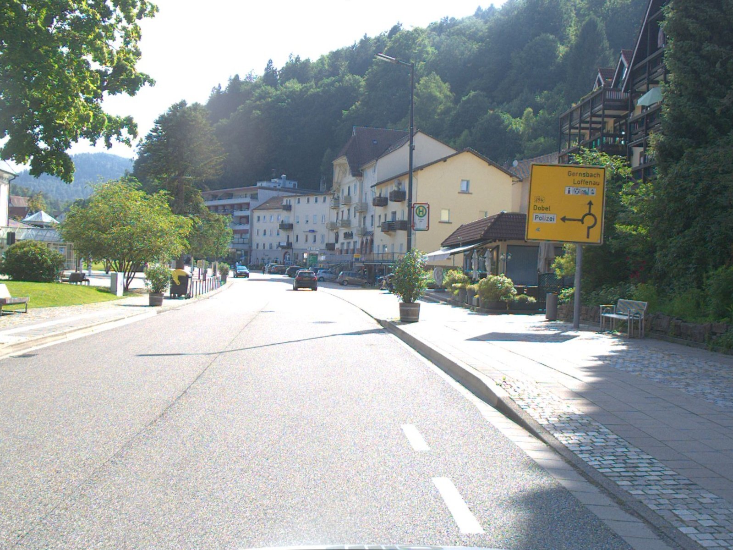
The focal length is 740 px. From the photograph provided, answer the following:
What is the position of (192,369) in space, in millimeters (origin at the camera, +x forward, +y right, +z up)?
(11237, -2655, -1378)

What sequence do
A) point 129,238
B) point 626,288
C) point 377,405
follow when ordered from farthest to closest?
point 129,238
point 626,288
point 377,405

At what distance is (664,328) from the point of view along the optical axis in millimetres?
16964

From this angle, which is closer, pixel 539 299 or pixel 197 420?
pixel 197 420

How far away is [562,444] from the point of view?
22.1ft

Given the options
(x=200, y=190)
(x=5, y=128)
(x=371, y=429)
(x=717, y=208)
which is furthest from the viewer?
(x=200, y=190)

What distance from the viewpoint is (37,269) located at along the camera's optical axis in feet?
115

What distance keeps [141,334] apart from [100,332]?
4.17 feet

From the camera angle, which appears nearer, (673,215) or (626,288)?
(673,215)

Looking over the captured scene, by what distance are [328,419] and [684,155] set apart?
15927 millimetres

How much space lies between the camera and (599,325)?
803 inches

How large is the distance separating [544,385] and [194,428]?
440cm

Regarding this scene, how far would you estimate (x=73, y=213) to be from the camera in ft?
130

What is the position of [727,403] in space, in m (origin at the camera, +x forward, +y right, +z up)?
(8.50, 4.08, -1.38)

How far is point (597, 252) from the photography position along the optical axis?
917 inches

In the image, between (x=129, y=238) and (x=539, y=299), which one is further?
(x=129, y=238)

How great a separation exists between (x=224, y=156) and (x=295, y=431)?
226ft

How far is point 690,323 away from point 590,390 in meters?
7.93

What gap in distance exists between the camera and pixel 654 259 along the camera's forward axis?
2088cm

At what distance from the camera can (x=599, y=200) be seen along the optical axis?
1989 centimetres

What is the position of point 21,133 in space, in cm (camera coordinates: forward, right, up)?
(3191, -1510, 590)

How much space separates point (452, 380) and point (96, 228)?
116ft

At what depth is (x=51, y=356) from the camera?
13.0 meters
